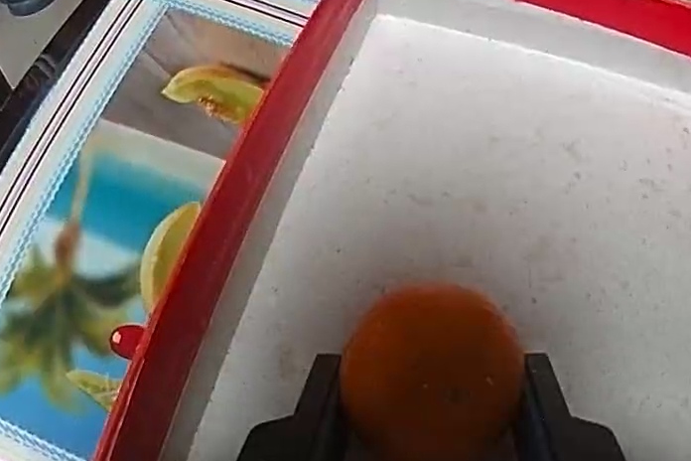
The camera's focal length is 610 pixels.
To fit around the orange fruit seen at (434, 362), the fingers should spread 3.1 centimetres.
